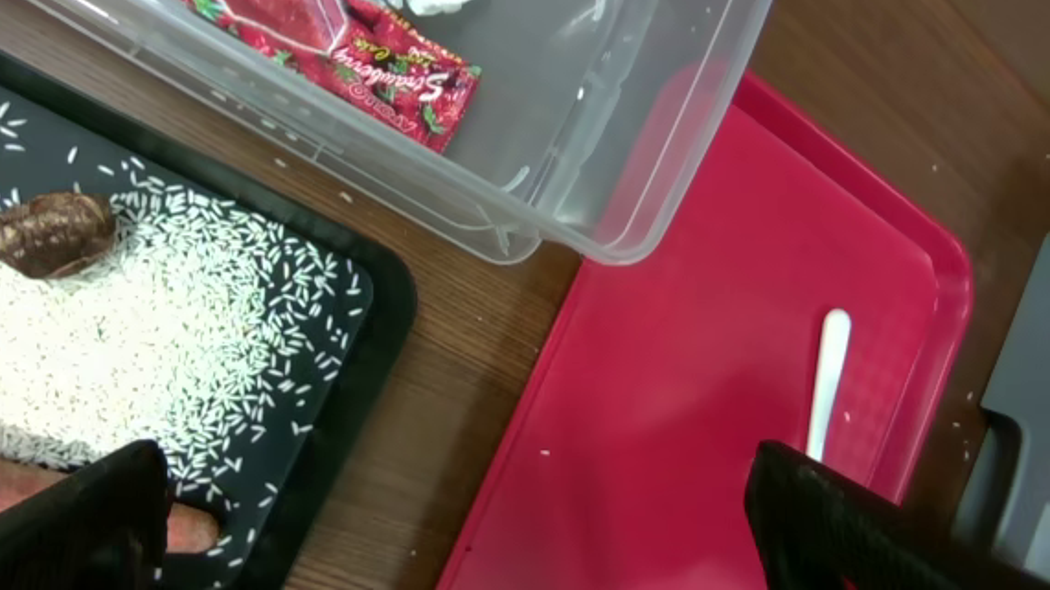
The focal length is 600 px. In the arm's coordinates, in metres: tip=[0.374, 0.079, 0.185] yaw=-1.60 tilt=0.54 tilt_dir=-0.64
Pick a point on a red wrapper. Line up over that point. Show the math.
Red wrapper: at (333, 41)
Going straight down, the gripper lands at: (323, 321)
Error right in the picture ≈ 0.001 m
Error up in the picture ≈ 0.127 m
Picture right, in the arm's axes = (cos(yaw), sin(yaw)) = (cos(-1.60), sin(-1.60)) = (-0.029, -1.000)
Picture up, in the arm's axes = (-sin(yaw), cos(yaw)) = (1.000, -0.029)
Move = error right × picture right + error up × picture up = 0.001 × (-0.029, -1.000) + 0.127 × (1.000, -0.029) = (0.127, -0.005) m
Target = tip + move = (0.374, 0.079) + (0.127, -0.005) = (0.501, 0.074) m
Length of the move = √(0.127² + (-0.005)²) = 0.127 m
Already lined up (within 0.02 m)? 0.127 ≥ 0.02, so no
